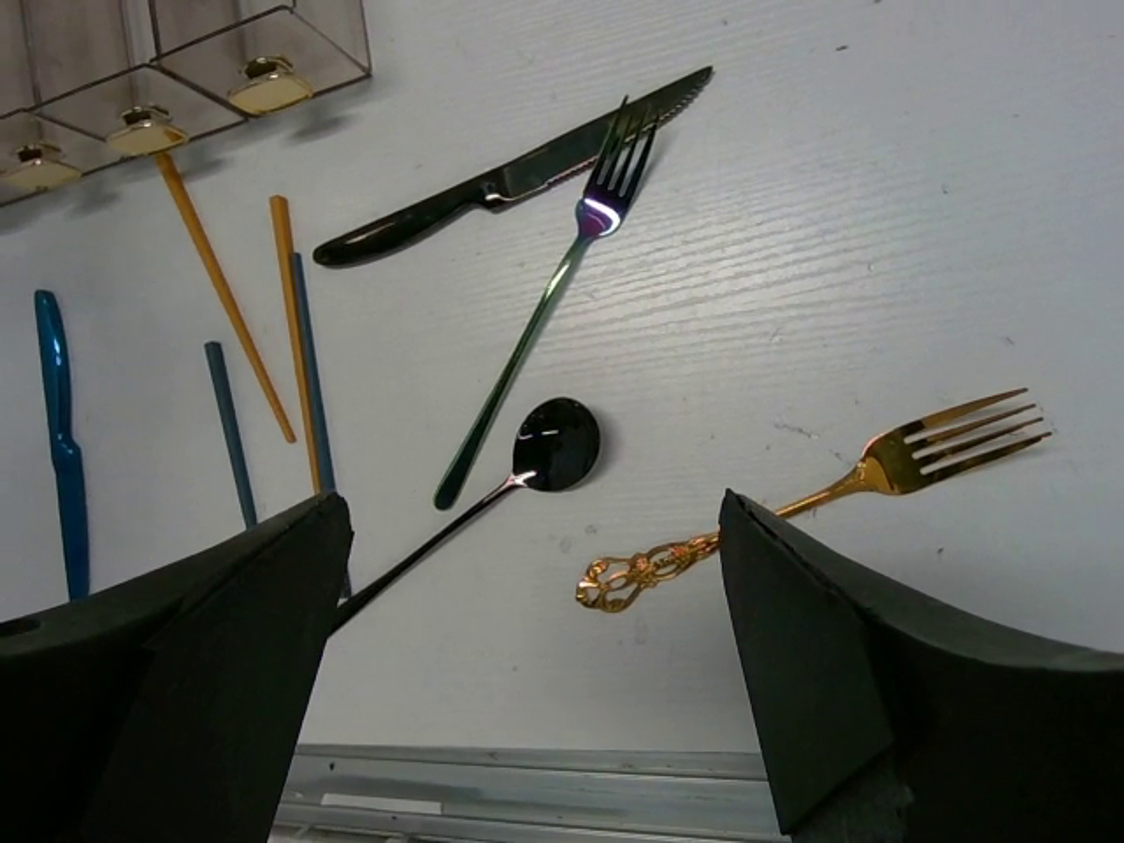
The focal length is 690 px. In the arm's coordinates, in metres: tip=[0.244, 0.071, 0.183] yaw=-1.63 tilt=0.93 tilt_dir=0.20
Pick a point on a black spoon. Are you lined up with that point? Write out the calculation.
Black spoon: at (555, 452)
Where the gripper would land if it went straight down: (672, 468)
Offset right in the image ≈ -0.049 m
Offset up in the image ≈ 0.007 m
Image right, in the arm's axes = (cos(yaw), sin(yaw)) = (cos(-1.63), sin(-1.63)) = (-0.059, -0.998)
Image up, in the arm's axes = (-sin(yaw), cos(yaw)) = (0.998, -0.059)
Move = offset right * image right + offset up * image up = -0.049 * (-0.059, -0.998) + 0.007 * (0.998, -0.059) = (0.010, 0.048) m
Target = tip + move = (0.244, 0.071) + (0.010, 0.048) = (0.254, 0.119) m
Length of the move = sqrt(0.010^2 + 0.048^2) = 0.049 m
Lined up (within 0.02 m)? 0.049 >= 0.02, so no
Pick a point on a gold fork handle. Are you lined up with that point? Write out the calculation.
Gold fork handle: at (615, 580)
Where the gripper would land if it went straight down: (672, 468)
Offset right in the image ≈ -0.026 m
Offset up in the image ≈ -0.054 m
Image right, in the arm's axes = (cos(yaw), sin(yaw)) = (cos(-1.63), sin(-1.63)) = (-0.059, -0.998)
Image up, in the arm's axes = (-sin(yaw), cos(yaw)) = (0.998, -0.059)
Move = offset right * image right + offset up * image up = -0.026 * (-0.059, -0.998) + (-0.054) * (0.998, -0.059) = (-0.052, 0.029) m
Target = tip + move = (0.244, 0.071) + (-0.052, 0.029) = (0.192, 0.100) m
Length of the move = sqrt((-0.052)^2 + 0.029^2) = 0.060 m
Lined up (within 0.02 m)? 0.060 >= 0.02, so no
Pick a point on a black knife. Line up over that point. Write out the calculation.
Black knife: at (536, 171)
Where the gripper would land if it went straight down: (672, 468)
Offset right in the image ≈ -0.064 m
Offset up in the image ≈ 0.140 m
Image right, in the arm's axes = (cos(yaw), sin(yaw)) = (cos(-1.63), sin(-1.63)) = (-0.059, -0.998)
Image up, in the arm's axes = (-sin(yaw), cos(yaw)) = (0.998, -0.059)
Move = offset right * image right + offset up * image up = -0.064 * (-0.059, -0.998) + 0.140 * (0.998, -0.059) = (0.143, 0.056) m
Target = tip + move = (0.244, 0.071) + (0.143, 0.056) = (0.387, 0.127) m
Length of the move = sqrt(0.143^2 + 0.056^2) = 0.154 m
Lined up to begin with (within 0.02 m)? 0.154 >= 0.02, so no
